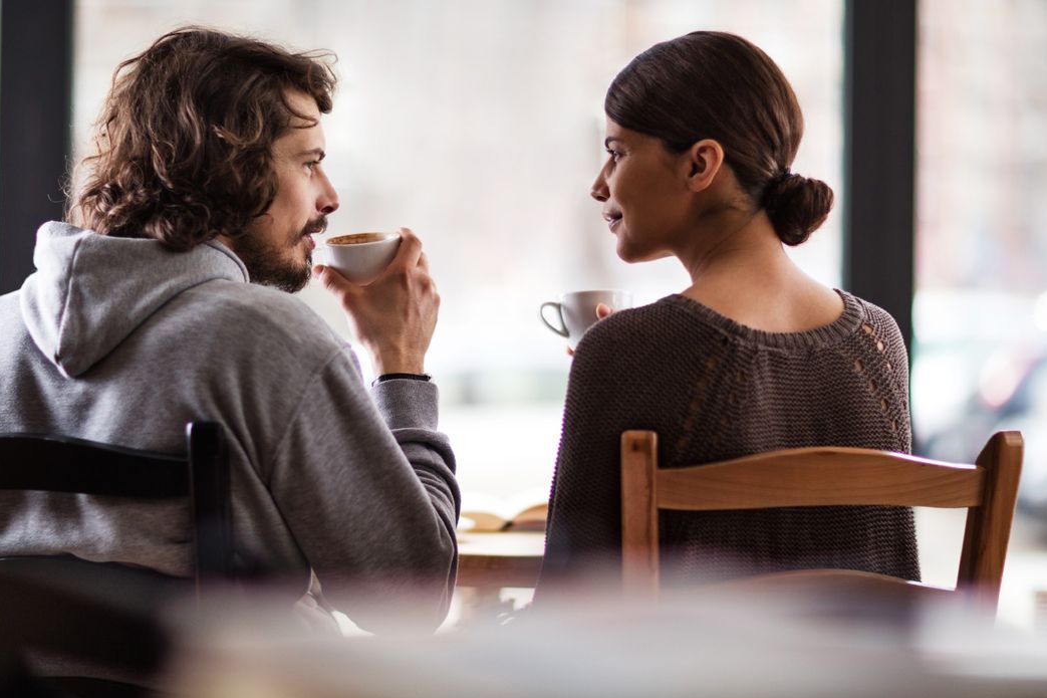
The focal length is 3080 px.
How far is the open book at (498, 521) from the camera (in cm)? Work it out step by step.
Opposite edges: (461, 517), (547, 516)
Physical size ≈ 9.4 cm
Apparent size = √((547 - 461)² + (517 - 516)²) = 86 px
Depth = focal length · physical size / apparent size = 3080 · 9.4 / 86 = 336.7 cm
